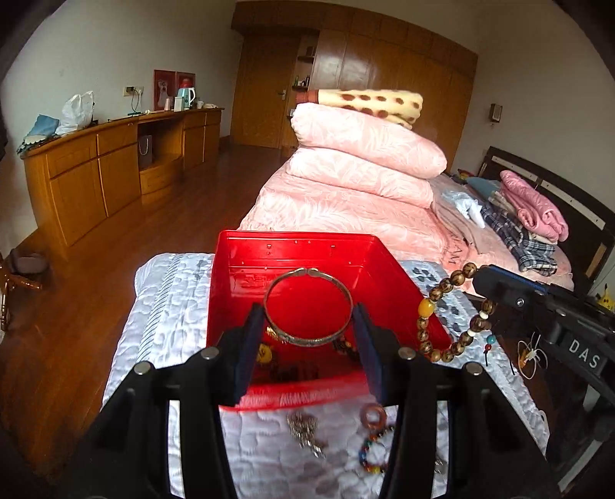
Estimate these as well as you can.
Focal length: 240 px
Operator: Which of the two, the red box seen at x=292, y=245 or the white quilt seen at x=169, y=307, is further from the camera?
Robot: red box
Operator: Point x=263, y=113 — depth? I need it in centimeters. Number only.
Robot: 333.1
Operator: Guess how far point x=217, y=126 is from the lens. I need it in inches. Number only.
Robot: 92.5
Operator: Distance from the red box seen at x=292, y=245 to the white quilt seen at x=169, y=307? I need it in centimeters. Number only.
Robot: 20.2
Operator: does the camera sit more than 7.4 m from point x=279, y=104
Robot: No
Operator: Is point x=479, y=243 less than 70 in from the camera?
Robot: Yes
